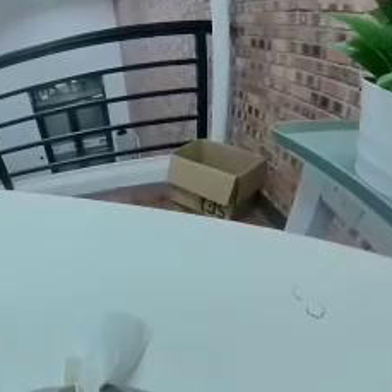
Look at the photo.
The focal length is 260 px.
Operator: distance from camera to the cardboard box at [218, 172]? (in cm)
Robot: 126.2
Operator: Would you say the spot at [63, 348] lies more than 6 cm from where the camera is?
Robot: yes
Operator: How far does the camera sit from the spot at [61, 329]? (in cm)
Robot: 11.3
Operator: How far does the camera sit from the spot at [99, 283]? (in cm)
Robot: 14.1
